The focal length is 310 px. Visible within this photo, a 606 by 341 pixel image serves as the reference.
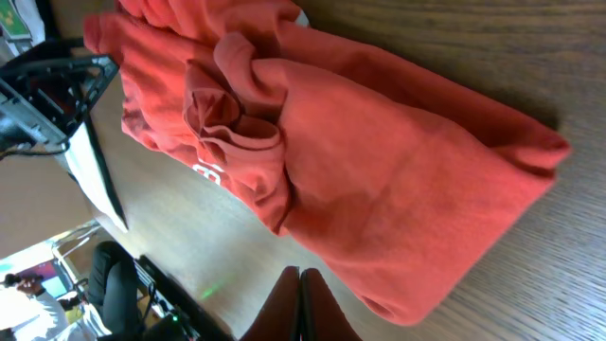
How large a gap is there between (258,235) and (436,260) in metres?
0.206

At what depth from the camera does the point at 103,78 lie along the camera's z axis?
0.886 feet

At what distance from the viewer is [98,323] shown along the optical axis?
63.50 inches

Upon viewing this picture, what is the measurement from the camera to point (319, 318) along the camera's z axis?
0.202 feet

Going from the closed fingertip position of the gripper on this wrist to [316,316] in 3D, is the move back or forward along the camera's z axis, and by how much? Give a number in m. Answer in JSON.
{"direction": "back", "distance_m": 0.032}

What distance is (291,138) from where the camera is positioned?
191 millimetres

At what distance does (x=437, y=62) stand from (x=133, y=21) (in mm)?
264

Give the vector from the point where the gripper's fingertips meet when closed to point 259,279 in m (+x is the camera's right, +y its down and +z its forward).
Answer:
(-0.048, 0.096, 0.270)

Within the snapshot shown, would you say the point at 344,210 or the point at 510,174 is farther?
the point at 344,210

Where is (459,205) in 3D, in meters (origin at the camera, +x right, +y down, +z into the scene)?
(0.076, 0.017, 0.146)

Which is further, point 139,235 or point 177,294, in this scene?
point 139,235

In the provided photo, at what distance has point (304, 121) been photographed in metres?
0.180

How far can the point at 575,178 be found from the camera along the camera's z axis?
0.448 feet

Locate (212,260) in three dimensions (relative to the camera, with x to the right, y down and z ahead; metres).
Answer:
(-0.125, 0.130, 0.437)

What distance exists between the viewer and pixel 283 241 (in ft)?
0.998

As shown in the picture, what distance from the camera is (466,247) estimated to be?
15.2 cm

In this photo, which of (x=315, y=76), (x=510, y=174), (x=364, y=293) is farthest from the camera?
(x=364, y=293)

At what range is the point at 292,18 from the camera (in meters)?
0.188

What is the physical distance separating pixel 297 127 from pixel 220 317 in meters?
0.440

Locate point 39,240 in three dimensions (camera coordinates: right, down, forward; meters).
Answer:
(-0.708, 0.192, 0.825)

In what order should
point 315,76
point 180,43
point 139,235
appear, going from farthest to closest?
point 139,235 > point 180,43 > point 315,76

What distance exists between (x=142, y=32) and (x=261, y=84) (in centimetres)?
15.7

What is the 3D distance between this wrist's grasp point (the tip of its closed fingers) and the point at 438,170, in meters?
0.090

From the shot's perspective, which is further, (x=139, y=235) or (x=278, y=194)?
(x=139, y=235)

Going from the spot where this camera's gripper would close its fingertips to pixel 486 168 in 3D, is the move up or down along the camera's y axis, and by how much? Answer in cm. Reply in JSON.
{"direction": "up", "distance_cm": 3.5}

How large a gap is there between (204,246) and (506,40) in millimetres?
416

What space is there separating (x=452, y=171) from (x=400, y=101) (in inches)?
1.88
